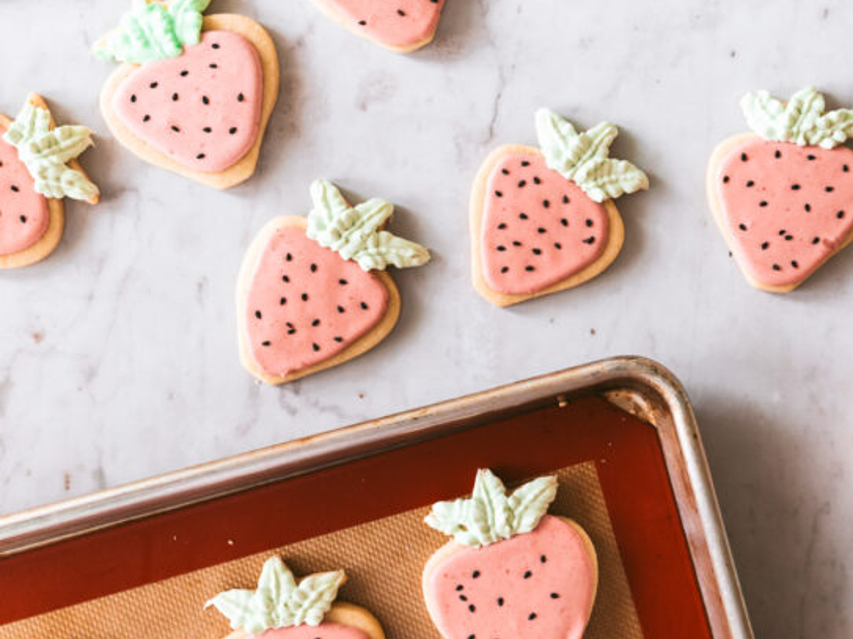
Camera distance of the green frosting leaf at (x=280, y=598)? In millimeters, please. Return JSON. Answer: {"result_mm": 639}
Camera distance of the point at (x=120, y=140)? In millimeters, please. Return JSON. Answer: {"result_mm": 675}
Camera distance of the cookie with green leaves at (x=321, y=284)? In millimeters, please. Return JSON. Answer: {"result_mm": 670}
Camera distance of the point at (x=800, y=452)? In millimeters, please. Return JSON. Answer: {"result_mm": 684}
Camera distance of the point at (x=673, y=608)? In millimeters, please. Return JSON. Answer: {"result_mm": 652}
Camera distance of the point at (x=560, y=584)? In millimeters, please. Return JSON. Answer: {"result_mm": 646}
